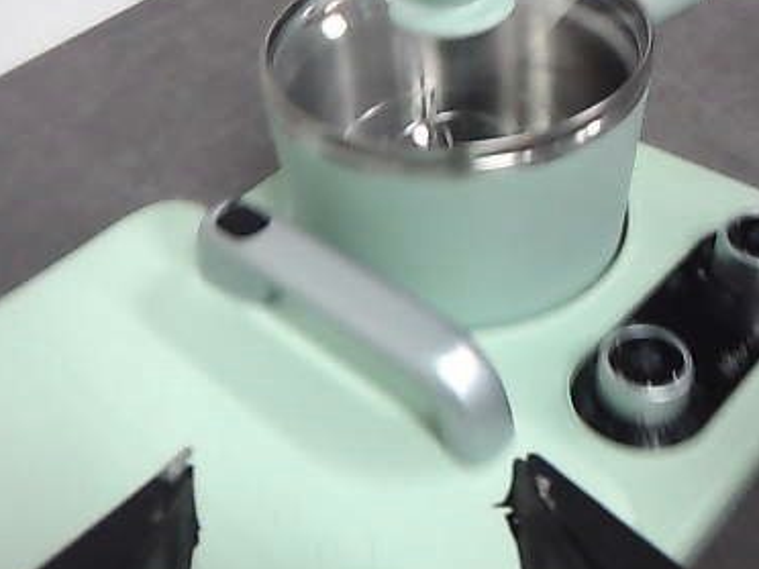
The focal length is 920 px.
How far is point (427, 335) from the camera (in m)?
0.287
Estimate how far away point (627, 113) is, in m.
0.341
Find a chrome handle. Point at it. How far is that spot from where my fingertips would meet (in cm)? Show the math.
Where the fingertips would meet: at (361, 488), depth ≈ 12.3 cm
Chrome handle: at (360, 329), depth ≈ 29.7 cm
Ahead = object depth - fingertip depth = 29.7 - 12.3 = 17.4 cm
Right of the fingertips ≈ 0.1 cm
Down from the fingertips ≈ -0.9 cm
Total distance = √(ahead² + right² + down²) = √(17.4² + 0.1² + (-0.9)²) = 17.4 cm
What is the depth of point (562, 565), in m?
0.097
